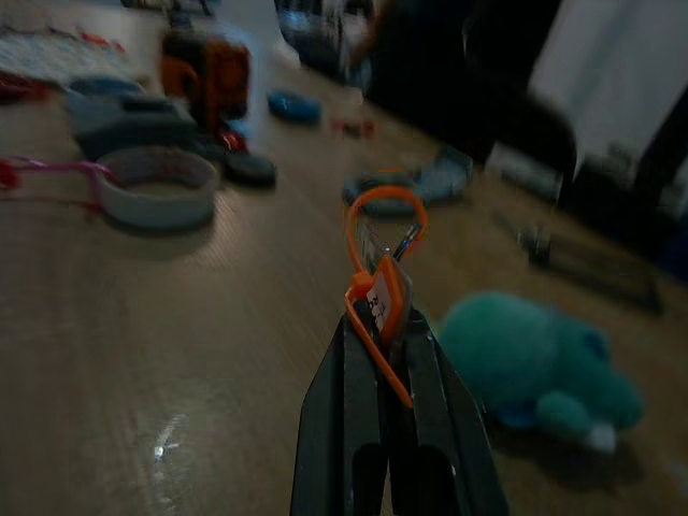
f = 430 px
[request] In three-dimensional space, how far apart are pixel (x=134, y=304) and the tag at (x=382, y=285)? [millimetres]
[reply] Best guess: 198 millimetres.
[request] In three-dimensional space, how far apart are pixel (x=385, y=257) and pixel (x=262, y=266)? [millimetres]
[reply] Best guess: 213 millimetres.
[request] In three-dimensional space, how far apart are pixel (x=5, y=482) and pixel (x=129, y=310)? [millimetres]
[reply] Best guess: 96 millimetres.
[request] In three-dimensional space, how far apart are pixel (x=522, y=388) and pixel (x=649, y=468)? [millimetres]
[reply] Best guess: 84 millimetres.
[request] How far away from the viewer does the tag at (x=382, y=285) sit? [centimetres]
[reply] Approximately 8.9 centimetres.
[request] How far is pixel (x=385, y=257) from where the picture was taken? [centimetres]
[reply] Roughly 9.1 centimetres.
